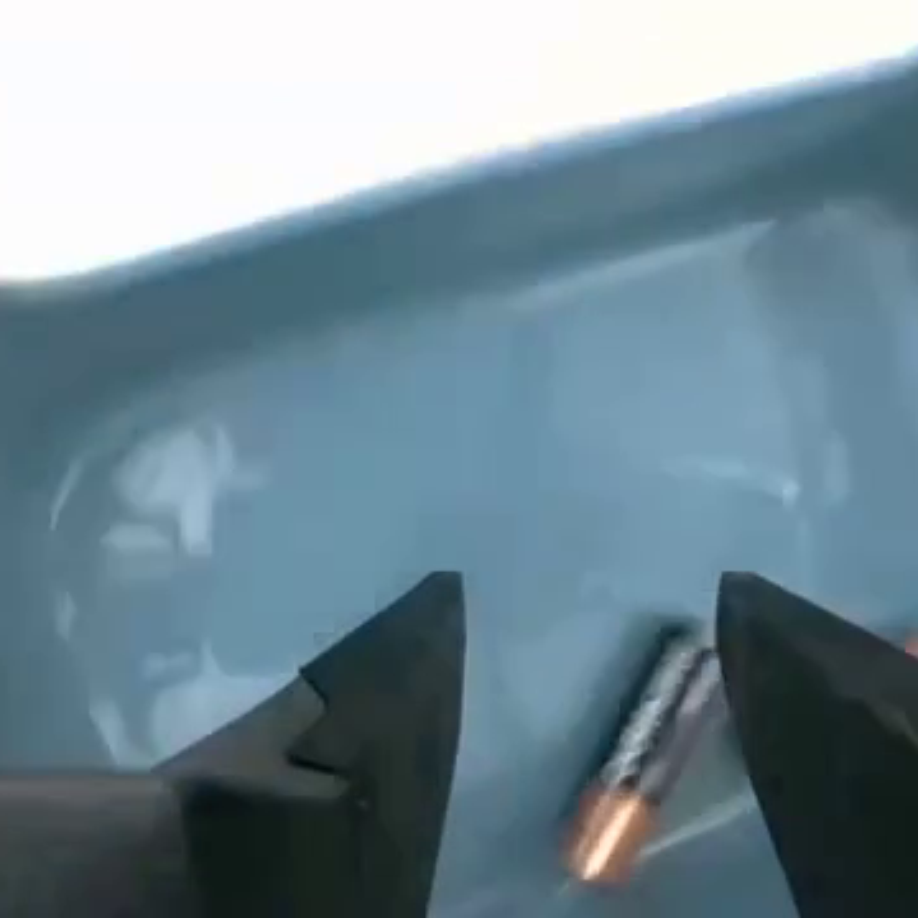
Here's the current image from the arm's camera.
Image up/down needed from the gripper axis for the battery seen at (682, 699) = down
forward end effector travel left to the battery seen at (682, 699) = 3.8 centimeters
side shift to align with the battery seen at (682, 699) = right 2.4 centimeters
